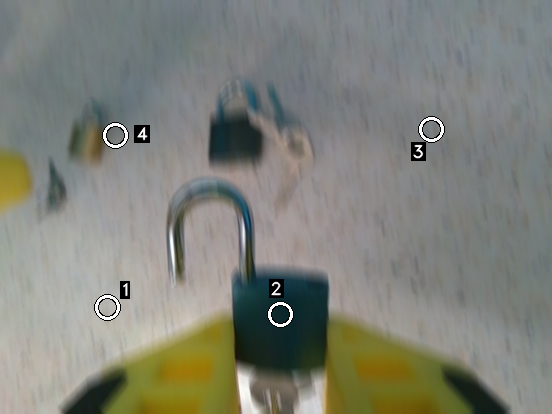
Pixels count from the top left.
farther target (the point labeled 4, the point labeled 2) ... point labeled 4
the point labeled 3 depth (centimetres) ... 17.3
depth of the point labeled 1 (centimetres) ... 22.6
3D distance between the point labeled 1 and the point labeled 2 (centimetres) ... 18.7
